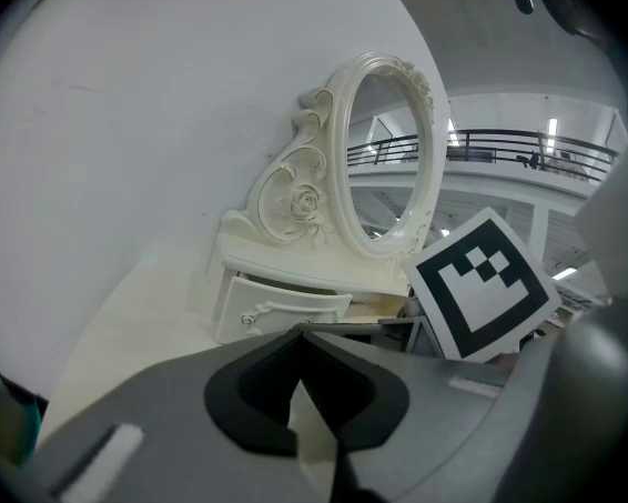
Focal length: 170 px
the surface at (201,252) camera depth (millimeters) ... 251
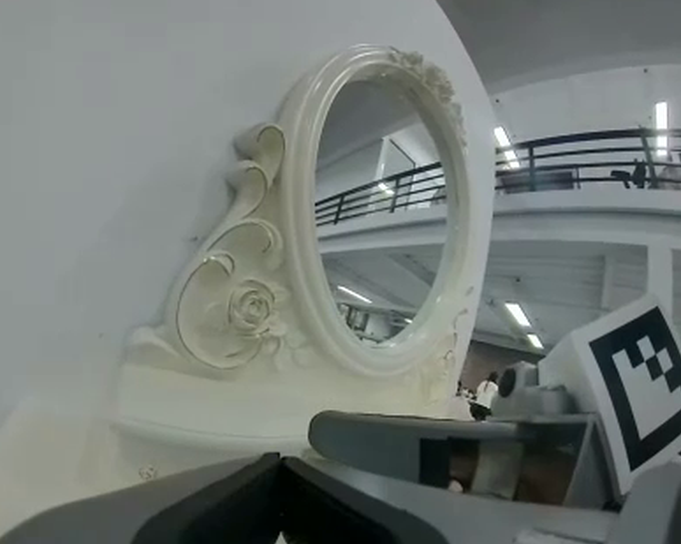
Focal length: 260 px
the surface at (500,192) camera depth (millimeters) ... 3245
